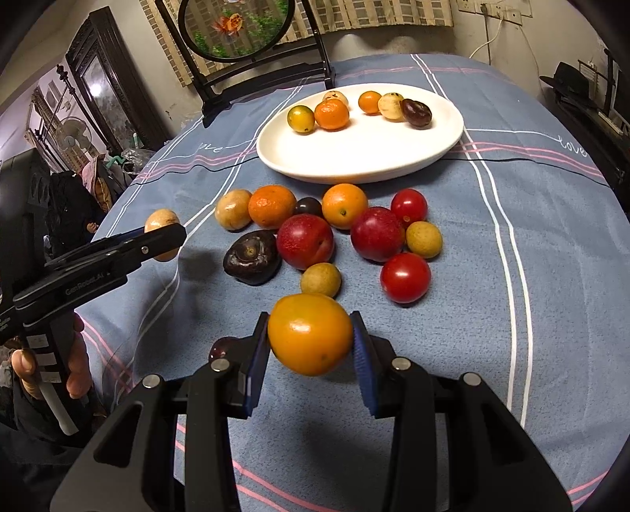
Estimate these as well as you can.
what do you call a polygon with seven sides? a heptagon
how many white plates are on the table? just one
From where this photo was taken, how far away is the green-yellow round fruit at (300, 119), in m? 0.290 m.
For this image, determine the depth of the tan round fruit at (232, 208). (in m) 0.226 m.
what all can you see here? there's a bunch of colorful fruits and veggies, a white plate, a blue tablecloth, black grippers, a hand and a dark-framed mirror in the background.
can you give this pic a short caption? a black gripper picks up a round orange-yellow fruit from a colorful pile on a blue tablecloth.
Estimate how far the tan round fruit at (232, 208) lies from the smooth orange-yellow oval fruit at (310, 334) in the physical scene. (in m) 0.173 m.
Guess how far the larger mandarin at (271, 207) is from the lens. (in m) 0.204 m.
